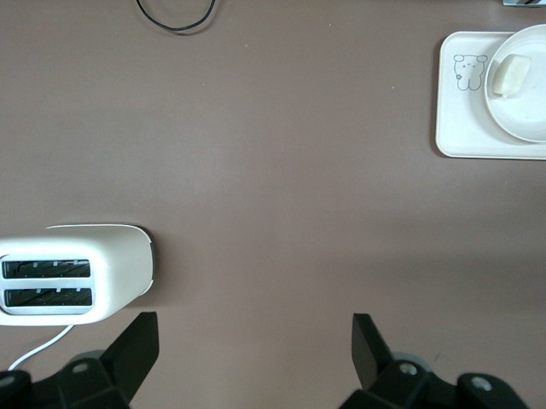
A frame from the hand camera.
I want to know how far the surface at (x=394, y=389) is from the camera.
9.3 centimetres
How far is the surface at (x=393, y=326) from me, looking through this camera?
62.2 centimetres
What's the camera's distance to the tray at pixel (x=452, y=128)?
59.6 centimetres
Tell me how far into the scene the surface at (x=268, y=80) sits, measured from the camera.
60.1 centimetres
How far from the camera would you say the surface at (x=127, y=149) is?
61.3 centimetres
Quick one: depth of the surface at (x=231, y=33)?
59.7 centimetres
